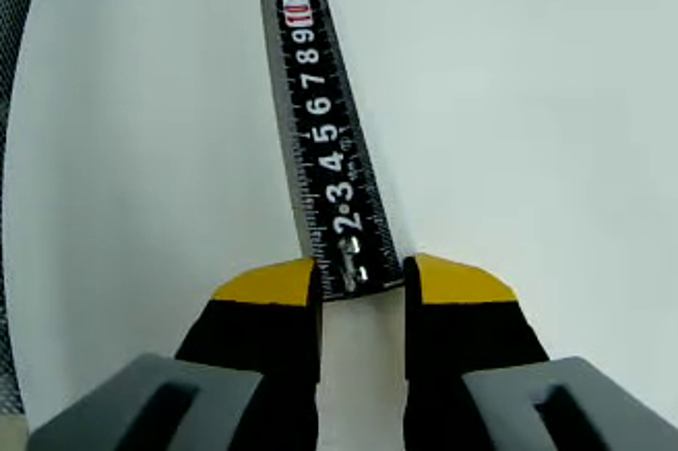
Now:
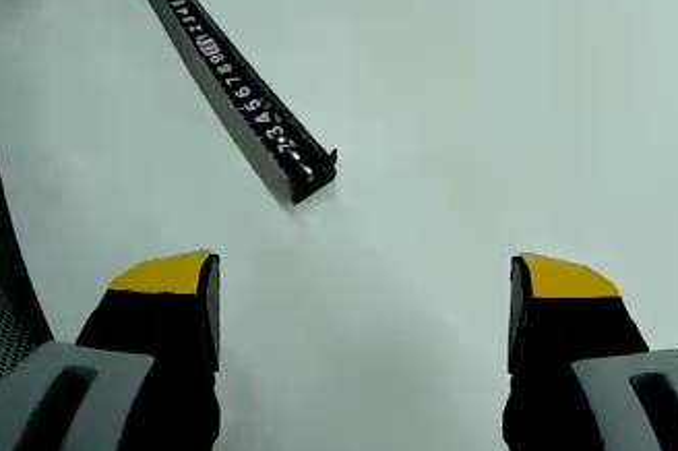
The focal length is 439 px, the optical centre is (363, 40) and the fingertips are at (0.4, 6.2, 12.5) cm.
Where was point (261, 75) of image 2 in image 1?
[344, 62]
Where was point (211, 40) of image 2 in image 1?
[306, 0]
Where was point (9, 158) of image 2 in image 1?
[33, 59]
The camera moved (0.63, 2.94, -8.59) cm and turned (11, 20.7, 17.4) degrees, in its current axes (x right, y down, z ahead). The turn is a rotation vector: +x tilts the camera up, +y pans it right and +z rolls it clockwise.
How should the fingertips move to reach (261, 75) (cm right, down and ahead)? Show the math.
Match in image 1: (344, 62)
Lens distortion: small
Without the rotation = (344, 62) rotated by (-11, -20.7, -17.4) degrees = (196, 185)
Parallax in y = 185 − 75 = 110 px
Pixels from centre = 185 − 40 = 145 px
Depth = (focal length × move down − pixels from centre × move ahead) ÷ parallax = (439 × 2.94 − 145 × (-8.59)) ÷ 110 = (1290.66 − (-1245.55)) ÷ 110 = 2536.21 ÷ 110 = 23.1 cm
Right of the camera = (x − centre x) × depth ÷ focal length = (261 − 363) × 23.1 ÷ 439 = -5.4 cm
Down from the camera = (y − centre y) × depth ÷ focal length = (75 − 40) × 23.1 ÷ 439 = 1.8 cm
Offset = (right, down, depth) − fingertips = (-5.4, 1.8, 23.1) − (0.4, 6.2, 12.5) = (-5.8, -4.4, 10.6) cm
Is that point where the fingertips would close? no
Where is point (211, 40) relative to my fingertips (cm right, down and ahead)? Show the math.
Match in image 1: (306, 0)
Lens distortion: small
Without the rotation = (306, 0) rotated by (-11, -20.7, -17.4) degrees = (133, 132)
Parallax in y = 132 − 40 = 92 px
Pixels from centre = 132 − 40 = 92 px
Depth = (focal length × move down − pixels from centre × move ahead) ÷ parallax = (439 × 2.94 − 92 × (-8.59)) ÷ 92 = (1290.66 − (-790.28)) ÷ 92 = 2080.94 ÷ 92 = 22.6 cm
Right of the camera ≈ -8.2 cm
Down from the camera ≈ 0.0 cm
Offset = (right, down, depth) − fingertips = (-8.2, 0.0, 22.6) − (0.4, 6.2, 12.5) = (-8.6, -6.2, 10.1) cm
Is that point where the fingertips would close? no
